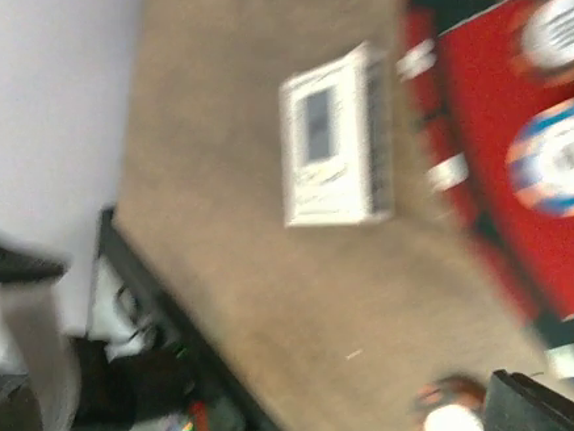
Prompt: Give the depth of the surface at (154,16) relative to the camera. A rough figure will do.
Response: 53 cm

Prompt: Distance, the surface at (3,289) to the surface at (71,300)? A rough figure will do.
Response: 54 cm

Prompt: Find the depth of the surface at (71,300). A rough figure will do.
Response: 71 cm

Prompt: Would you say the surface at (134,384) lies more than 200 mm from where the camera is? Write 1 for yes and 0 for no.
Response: 1

